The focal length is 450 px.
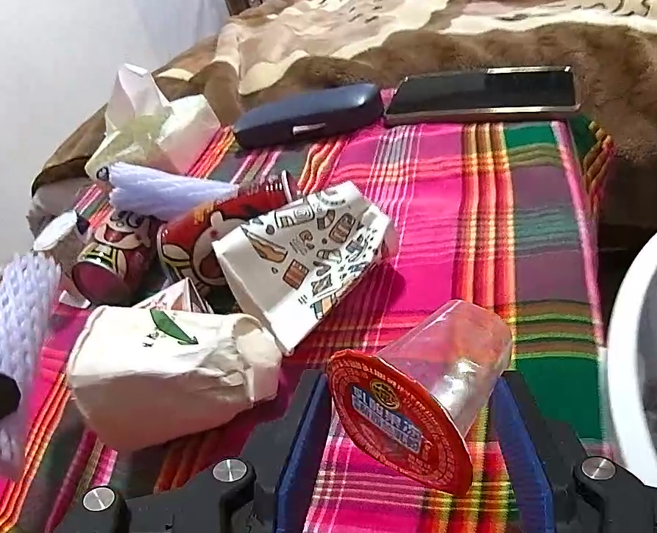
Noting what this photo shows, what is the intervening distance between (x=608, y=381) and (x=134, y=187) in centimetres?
30.2

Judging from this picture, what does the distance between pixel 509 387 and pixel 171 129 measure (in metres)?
0.42

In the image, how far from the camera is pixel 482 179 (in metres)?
0.26

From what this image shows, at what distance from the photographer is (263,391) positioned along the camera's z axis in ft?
0.59

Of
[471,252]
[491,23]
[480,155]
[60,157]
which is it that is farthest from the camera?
[60,157]

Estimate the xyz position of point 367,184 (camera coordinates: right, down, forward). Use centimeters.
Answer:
(2.5, -5.4, 29.9)

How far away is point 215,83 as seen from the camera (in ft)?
2.21

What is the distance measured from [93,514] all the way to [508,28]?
66.6 cm

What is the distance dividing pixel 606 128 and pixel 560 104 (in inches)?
8.34

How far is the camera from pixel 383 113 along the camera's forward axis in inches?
14.36

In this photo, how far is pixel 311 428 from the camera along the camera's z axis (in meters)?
0.10

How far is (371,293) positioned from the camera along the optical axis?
22.8cm

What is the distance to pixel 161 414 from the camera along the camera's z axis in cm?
17.1

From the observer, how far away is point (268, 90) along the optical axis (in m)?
0.65

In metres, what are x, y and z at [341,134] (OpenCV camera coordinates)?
(0.009, -0.111, 0.370)

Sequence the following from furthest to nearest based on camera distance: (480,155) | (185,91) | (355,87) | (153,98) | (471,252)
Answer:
(185,91) → (153,98) → (355,87) → (480,155) → (471,252)

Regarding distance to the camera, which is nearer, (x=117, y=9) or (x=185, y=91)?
(x=185, y=91)

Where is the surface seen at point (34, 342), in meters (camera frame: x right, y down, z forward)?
(-0.141, 0.034, 0.179)

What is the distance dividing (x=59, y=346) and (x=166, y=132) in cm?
22.8

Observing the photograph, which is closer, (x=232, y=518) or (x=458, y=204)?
(x=232, y=518)

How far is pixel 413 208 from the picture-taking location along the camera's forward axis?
264 mm

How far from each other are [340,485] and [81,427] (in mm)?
176

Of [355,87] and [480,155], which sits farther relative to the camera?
[355,87]
